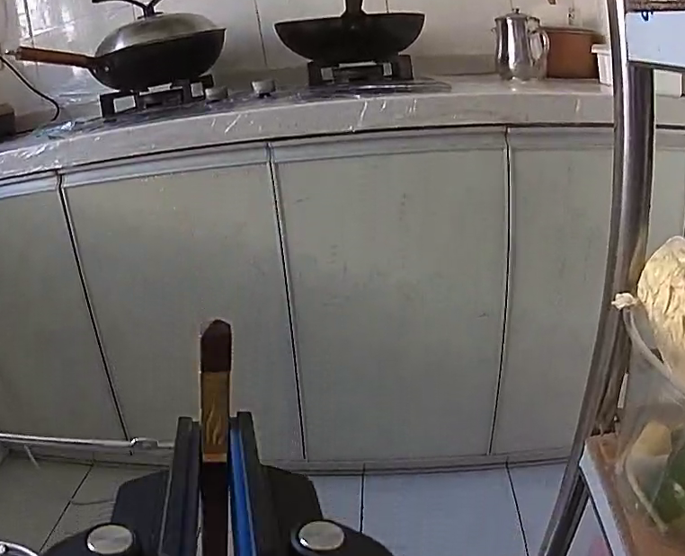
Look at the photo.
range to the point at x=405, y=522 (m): 1.048
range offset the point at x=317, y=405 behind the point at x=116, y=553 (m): 1.018
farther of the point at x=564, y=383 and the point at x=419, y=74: point at x=419, y=74
